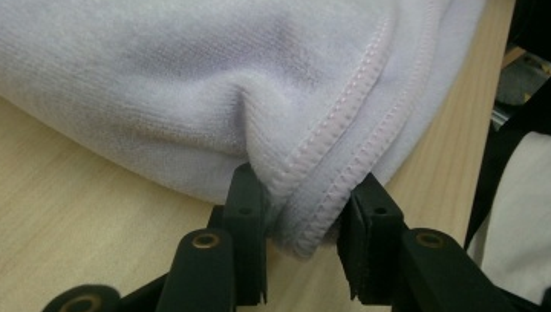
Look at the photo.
> how far away is the surface at [534, 268] from the camera in this shot
I need it in cm.
17.8
> Identify whichever of the surface at [164, 201] and the surface at [314, 167] lies farther from the camera.
surface at [164, 201]
> Depth of the surface at [120, 155] from the viewer, in cm?
10.2
